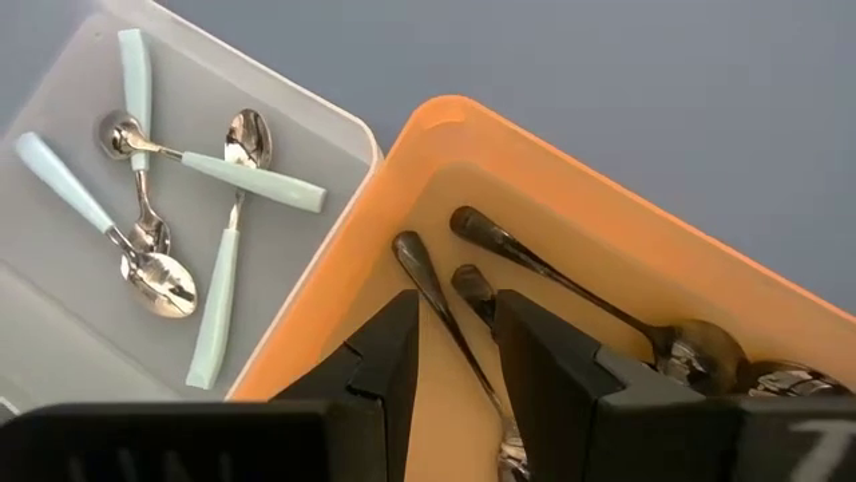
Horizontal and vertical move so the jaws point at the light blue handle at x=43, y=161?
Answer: Move the gripper 9.6 inches to the left and 0.4 inches up.
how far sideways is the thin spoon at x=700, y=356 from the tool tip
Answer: My estimate is 4.7 inches to the right.
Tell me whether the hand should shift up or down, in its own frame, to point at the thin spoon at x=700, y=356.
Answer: For pointing at the thin spoon at x=700, y=356, the required vertical shift in the gripper's own frame is down.
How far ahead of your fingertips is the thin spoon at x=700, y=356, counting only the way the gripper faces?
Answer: Approximately 3.1 inches.
